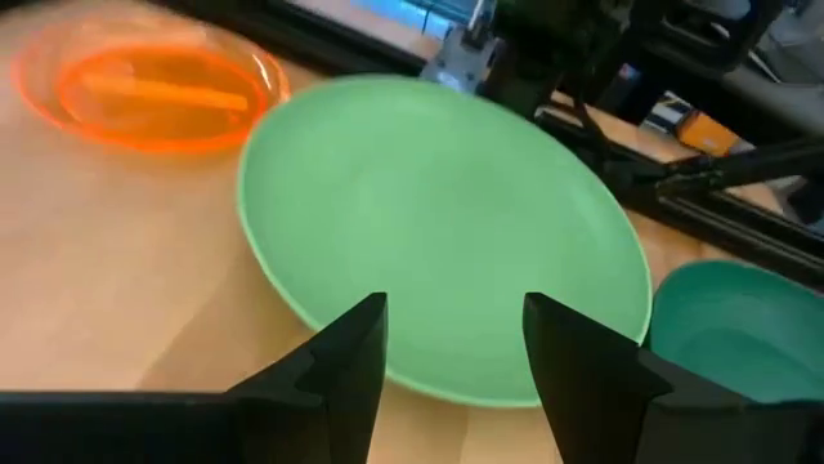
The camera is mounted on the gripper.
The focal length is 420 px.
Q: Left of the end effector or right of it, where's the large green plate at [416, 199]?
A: Hmm, left.
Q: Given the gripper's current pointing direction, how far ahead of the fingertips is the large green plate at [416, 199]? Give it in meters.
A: Roughly 0.173 m ahead of the tips.
